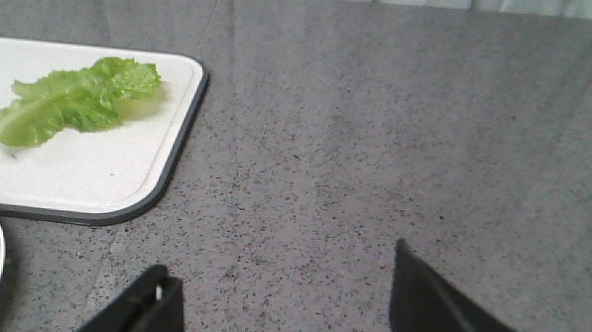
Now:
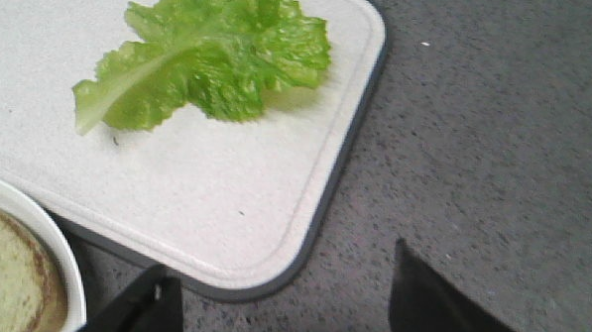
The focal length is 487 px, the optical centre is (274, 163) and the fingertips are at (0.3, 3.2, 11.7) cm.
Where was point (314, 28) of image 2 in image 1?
[147, 67]
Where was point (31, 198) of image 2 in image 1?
out of view
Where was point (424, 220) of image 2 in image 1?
[244, 158]
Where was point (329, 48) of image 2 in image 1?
[160, 77]
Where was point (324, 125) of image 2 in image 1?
[167, 121]
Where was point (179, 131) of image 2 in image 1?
[60, 143]
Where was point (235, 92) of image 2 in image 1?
[99, 114]
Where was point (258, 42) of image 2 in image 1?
[109, 82]
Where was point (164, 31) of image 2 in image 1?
[41, 89]
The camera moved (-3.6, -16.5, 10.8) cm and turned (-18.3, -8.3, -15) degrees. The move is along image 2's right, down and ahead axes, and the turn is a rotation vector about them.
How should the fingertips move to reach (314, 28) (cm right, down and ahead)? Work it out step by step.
Match in image 1: (147, 67)
Lens distortion: small
Without the rotation = (147, 67) rotated by (18.3, 8.3, 15) degrees = (262, -131)
Parallax in y = -131 - 28 = -159 px
Pixels from centre = -131 - 163 = -294 px
Depth = (focal length * move down - pixels from centre * move ahead) / parallax = (487 * (-16.5) - (-294) * 10.8) / (-159) = (-8035.5 - (-3175.2)) / (-159) = -4860.3 / (-159) = 30.6 cm
Right of the camera = (x - centre x) * depth / focal length = (314 - 274) * 30.6 / 487 = 2.5 cm
Down from the camera = (y - centre y) * depth / focal length = (28 - 163) * 30.6 / 487 = -8.5 cm
From the fingertips = (right, down, depth) - fingertips = (2.5, -8.5, 30.6) - (0.3, 3.2, 11.7) = (2.2, -11.7, 18.9) cm
Between the fingers? no
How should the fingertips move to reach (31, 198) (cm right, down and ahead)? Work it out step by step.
Match in image 1: out of view, so can't triangulate
Depth by eye ≈ 24.2 cm
Right of the camera = (x - centre x) * depth / focal length = (31 - 274) * 24.2 / 487 = -12.1 cm
Down from the camera = (y - centre y) * depth / focal length = (198 - 163) * 24.2 / 487 = 1.7 cm
From the fingertips = (right, down, depth) - fingertips = (-12.1, 1.7, 24.2) - (0.3, 3.2, 11.7) = (-12.4, -1.5, 12.5) cm
Between the fingers? no
